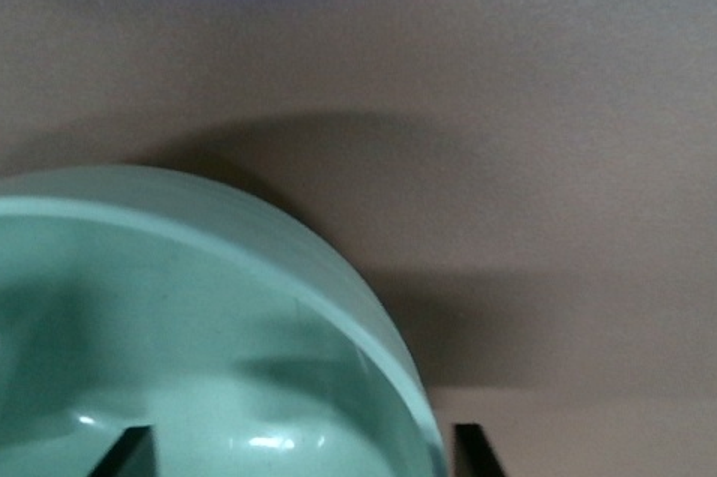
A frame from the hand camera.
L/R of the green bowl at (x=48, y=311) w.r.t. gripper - left
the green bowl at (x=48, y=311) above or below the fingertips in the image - above
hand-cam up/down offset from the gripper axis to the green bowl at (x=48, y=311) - 4 cm up
